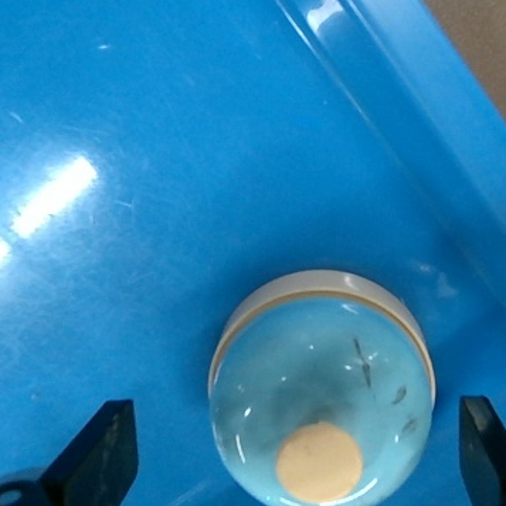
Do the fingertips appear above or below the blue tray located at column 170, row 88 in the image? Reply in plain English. In the image, the fingertips are below the blue tray located at column 170, row 88.
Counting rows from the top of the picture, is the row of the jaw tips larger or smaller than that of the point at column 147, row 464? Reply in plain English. The row number is smaller for the jaw tips.
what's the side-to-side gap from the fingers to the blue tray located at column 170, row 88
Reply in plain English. The arm's lateral step to align the jaws with the blue tray located at column 170, row 88 is 3.3 cm to the left.
